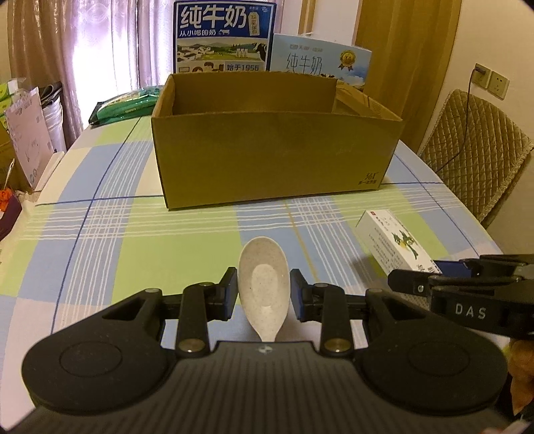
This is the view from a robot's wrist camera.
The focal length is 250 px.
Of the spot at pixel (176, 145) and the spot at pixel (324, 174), the spot at pixel (324, 174) is lower.
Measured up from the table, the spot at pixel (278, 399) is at 7 inches.
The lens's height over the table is 9 inches.
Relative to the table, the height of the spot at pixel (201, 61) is 5 inches.
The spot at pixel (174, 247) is 0 inches above the table.
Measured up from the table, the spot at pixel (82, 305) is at 0 inches.
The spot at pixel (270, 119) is 5 inches above the table.
